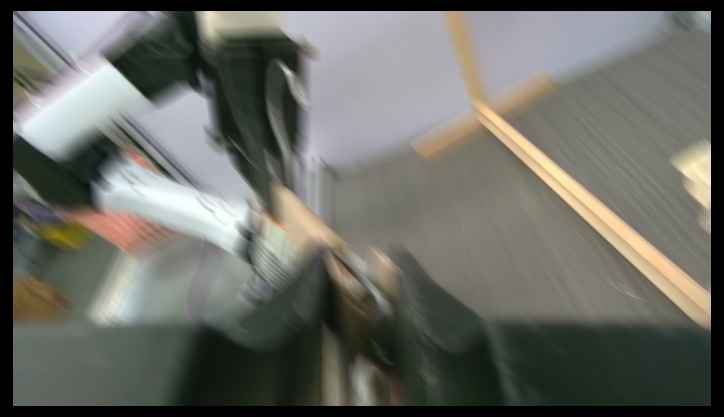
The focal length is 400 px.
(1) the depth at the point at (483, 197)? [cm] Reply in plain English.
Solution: The photo places the point at (483, 197) at a depth of 61.2 centimeters.
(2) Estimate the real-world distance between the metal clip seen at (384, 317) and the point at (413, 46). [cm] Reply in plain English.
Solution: The estimated distance from the point at (413, 46) to the metal clip seen at (384, 317) is 70.0 centimeters.
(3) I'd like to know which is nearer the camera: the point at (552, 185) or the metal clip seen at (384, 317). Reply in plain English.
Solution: In the comparison between the point at (552, 185) and the metal clip seen at (384, 317), the closer to the camera is the metal clip seen at (384, 317).
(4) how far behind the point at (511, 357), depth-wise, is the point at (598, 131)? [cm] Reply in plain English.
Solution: Taking the point at (511, 357) as the reference, the point at (598, 131) is farther away by 56.0 centimeters.
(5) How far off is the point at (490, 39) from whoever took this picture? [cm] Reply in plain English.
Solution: The point at (490, 39) is at a depth of 72.6 centimeters.
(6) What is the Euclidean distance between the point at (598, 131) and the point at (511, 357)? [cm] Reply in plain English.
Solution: From the point at (598, 131) to the point at (511, 357) it is 67.2 centimeters.
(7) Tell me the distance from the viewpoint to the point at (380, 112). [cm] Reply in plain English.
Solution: From where the picture was taken, the point at (380, 112) is about 81.5 centimeters away.
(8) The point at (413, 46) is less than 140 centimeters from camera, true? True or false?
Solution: true
